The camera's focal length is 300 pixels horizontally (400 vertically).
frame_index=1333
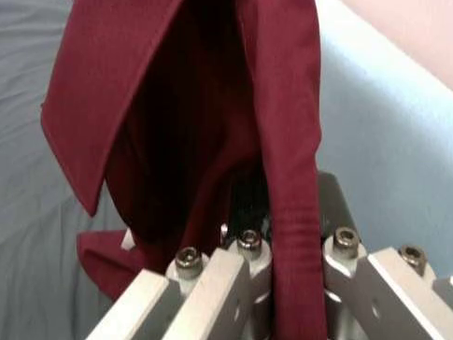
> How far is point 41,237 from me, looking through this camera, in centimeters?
55.5 cm
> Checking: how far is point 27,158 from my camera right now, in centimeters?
63.5 cm
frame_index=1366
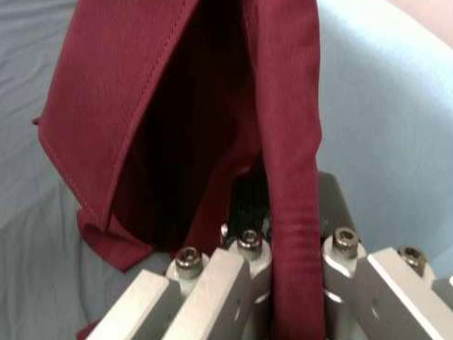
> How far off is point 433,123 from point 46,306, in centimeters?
67.5 cm
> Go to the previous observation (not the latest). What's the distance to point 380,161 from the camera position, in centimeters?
54.1 cm
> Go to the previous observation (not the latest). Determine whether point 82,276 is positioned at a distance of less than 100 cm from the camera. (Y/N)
Y
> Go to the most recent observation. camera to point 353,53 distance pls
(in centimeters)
54.0 cm
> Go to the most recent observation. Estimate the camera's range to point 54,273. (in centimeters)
53.5 cm
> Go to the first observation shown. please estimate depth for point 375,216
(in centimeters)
57.6 cm
